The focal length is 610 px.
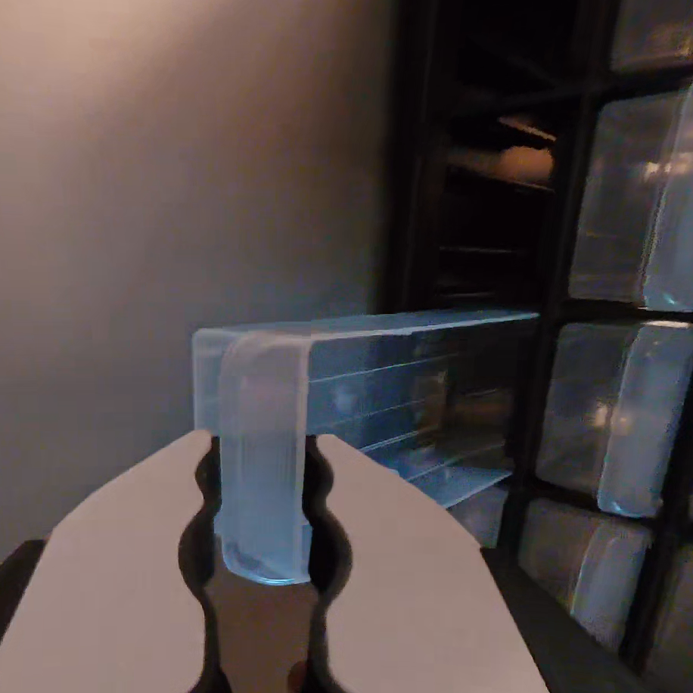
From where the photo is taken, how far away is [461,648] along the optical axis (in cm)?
7.4

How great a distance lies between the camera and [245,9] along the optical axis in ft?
0.617

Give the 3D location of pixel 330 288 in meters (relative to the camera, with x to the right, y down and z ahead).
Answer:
(-0.008, -0.018, 0.228)

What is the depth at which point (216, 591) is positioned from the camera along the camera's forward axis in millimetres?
201

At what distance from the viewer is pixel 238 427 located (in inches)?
4.92

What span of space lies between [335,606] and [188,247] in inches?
5.06

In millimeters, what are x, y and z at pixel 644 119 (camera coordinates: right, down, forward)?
(78, -57, 195)

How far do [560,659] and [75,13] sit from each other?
6.48 inches

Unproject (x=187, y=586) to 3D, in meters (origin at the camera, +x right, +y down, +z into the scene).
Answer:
(-0.023, 0.034, 0.079)

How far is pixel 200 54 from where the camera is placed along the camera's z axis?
17.9 centimetres

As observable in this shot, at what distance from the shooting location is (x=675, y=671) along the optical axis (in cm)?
18.5

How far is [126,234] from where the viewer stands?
16.6 cm

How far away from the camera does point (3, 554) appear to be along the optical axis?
0.143 m

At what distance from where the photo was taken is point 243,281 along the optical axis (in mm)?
197
